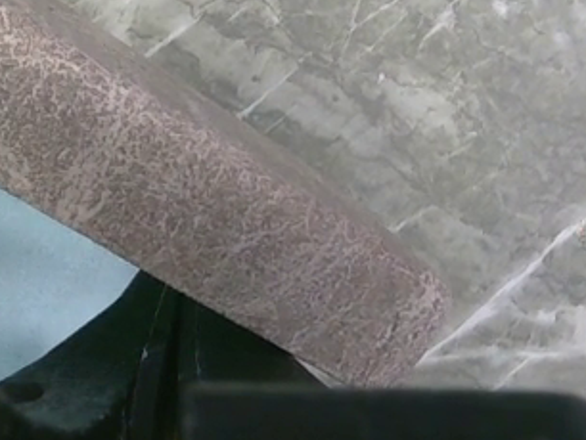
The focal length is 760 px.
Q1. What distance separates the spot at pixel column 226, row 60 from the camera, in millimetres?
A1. Approximately 163 mm.

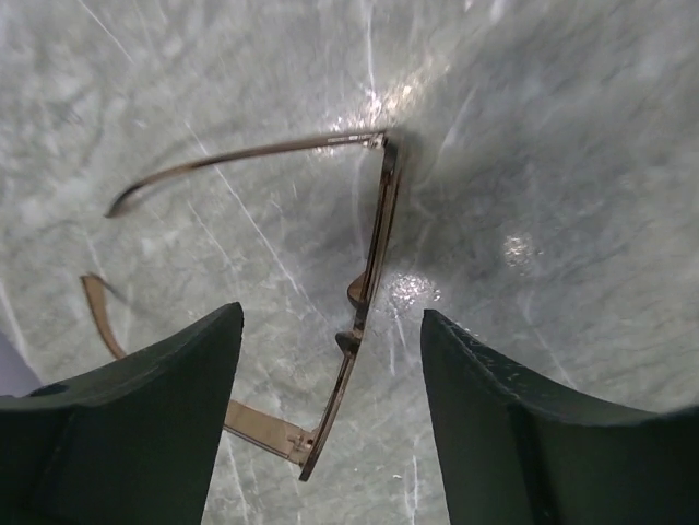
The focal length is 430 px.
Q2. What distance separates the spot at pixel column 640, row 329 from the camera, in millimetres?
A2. Approximately 168 mm.

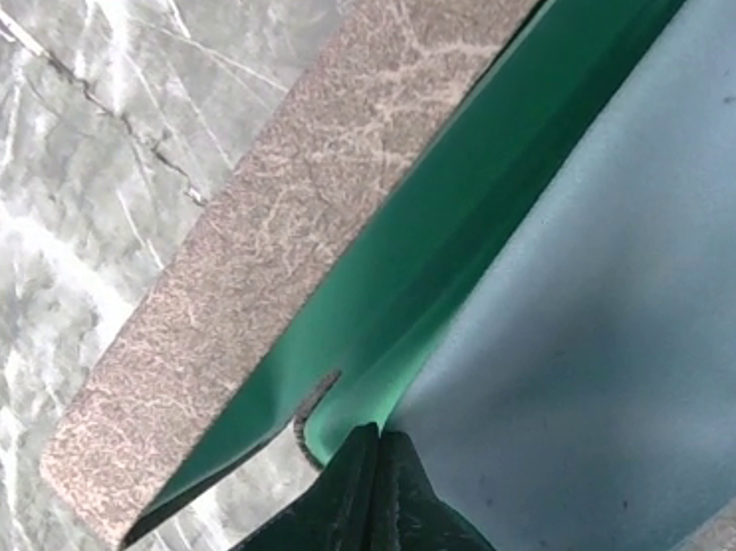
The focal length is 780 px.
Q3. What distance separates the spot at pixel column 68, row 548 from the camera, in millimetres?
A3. Approximately 199 mm.

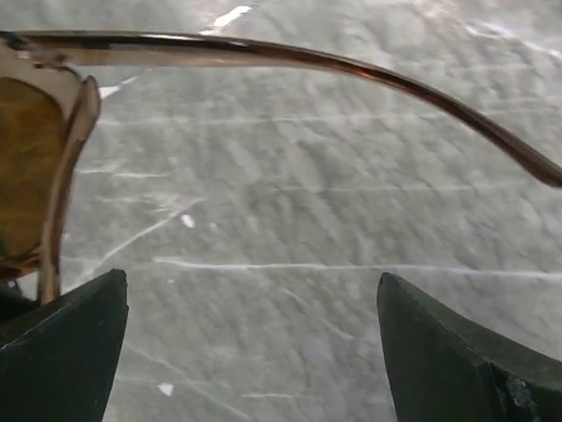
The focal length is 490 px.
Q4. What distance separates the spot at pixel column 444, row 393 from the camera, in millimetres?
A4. Approximately 93 mm.

